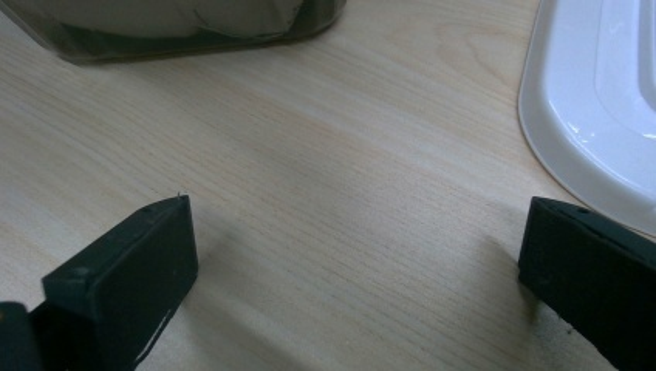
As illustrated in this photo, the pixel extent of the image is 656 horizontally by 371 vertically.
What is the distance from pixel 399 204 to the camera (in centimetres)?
10.7

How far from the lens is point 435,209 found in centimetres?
10.6

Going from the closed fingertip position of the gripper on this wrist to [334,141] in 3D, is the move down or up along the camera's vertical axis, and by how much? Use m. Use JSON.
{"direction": "up", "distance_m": 0.022}

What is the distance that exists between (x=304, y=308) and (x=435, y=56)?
10.9 cm

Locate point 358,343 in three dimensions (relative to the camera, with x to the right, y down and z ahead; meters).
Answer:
(0.008, 0.042, 0.088)

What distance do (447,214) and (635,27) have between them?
111mm

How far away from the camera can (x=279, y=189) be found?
0.109m

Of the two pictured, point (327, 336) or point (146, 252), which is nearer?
point (146, 252)

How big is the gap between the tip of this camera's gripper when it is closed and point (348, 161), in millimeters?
15

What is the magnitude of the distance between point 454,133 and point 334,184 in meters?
0.047

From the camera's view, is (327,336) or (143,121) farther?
(143,121)

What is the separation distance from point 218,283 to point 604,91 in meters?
0.141

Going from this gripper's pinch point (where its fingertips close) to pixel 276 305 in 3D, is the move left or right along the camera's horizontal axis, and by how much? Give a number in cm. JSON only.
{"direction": "left", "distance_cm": 2.3}

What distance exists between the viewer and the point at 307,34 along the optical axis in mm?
138

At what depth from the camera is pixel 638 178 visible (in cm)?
9.8

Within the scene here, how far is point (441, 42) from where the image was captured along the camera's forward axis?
140 mm

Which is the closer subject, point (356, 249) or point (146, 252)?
point (146, 252)

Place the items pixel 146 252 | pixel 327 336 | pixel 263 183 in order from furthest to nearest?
pixel 263 183, pixel 327 336, pixel 146 252

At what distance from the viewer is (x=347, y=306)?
0.093 m

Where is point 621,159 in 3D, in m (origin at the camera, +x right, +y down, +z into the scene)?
(0.088, -0.008, 0.100)

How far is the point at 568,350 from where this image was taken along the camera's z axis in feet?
0.289

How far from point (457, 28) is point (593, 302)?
0.394 ft

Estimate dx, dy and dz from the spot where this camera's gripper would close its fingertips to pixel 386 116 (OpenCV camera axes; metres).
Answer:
(0.012, -0.032, 0.010)

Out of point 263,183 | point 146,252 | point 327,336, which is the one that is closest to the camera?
point 146,252

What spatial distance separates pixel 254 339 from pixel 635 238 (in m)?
0.087

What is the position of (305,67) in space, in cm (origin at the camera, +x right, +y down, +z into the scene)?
(-0.9, -4.7, 13.4)

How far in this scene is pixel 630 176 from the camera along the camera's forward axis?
0.098 m
